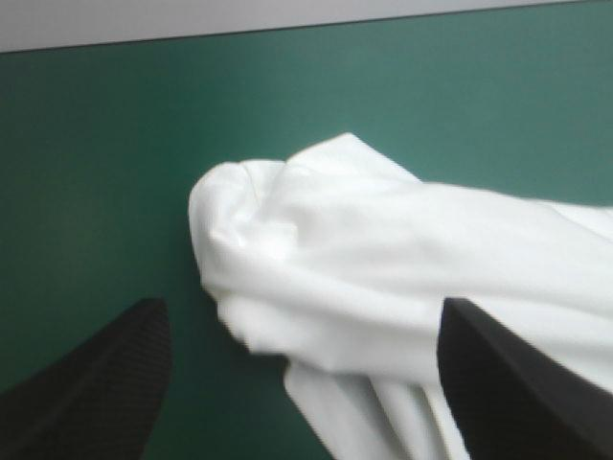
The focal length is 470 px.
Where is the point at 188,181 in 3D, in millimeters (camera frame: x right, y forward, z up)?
(-62, 256, 13)

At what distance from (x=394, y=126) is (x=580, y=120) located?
10.4cm

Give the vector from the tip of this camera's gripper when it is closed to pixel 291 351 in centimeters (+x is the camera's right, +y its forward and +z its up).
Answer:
(-0.6, 9.0, -3.3)

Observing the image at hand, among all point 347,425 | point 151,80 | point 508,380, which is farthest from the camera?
point 151,80

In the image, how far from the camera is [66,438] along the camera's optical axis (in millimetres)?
71

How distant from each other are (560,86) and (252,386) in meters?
0.237

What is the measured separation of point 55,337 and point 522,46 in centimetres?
30.2

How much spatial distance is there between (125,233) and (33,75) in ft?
0.413

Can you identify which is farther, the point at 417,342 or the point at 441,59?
the point at 441,59

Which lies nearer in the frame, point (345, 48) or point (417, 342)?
point (417, 342)

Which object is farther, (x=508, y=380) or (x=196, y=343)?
(x=196, y=343)

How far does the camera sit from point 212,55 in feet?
0.962

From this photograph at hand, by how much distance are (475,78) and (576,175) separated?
3.08 inches

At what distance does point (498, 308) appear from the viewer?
0.696 feet

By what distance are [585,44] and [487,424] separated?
276 mm

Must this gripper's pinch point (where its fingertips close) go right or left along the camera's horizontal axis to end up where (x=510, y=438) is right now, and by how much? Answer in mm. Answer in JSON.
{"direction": "right", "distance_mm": 35}

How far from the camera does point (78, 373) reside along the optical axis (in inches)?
3.21

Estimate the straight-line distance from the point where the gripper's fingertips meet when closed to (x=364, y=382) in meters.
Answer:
0.105

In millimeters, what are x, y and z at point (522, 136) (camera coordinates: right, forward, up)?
(121, 264, 39)

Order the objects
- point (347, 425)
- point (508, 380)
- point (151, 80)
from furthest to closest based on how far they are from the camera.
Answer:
point (151, 80), point (347, 425), point (508, 380)

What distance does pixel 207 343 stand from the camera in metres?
0.221

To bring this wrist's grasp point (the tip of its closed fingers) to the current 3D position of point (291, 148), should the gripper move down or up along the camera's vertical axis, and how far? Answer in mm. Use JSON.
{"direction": "up", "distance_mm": 64}

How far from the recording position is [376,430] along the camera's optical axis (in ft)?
0.668

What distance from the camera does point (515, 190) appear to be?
0.822 feet

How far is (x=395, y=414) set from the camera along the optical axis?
20.5cm

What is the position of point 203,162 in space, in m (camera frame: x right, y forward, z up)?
(-0.055, 0.261, 0.024)

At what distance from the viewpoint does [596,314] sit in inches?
8.32
